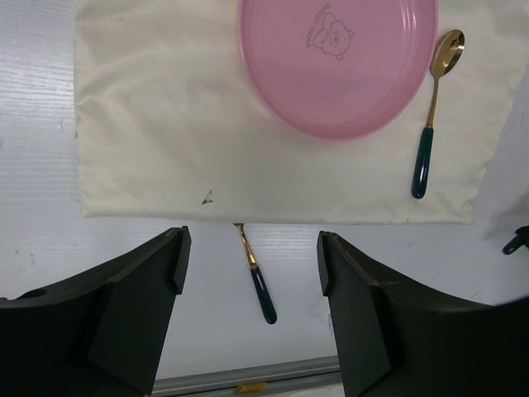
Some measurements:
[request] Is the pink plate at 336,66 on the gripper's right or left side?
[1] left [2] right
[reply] [2] right
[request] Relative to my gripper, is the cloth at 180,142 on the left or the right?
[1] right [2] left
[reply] [2] left
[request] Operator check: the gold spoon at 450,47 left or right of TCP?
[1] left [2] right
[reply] [2] right
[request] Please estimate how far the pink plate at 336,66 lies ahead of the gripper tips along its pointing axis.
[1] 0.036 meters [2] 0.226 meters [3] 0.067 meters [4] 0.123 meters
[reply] [2] 0.226 meters
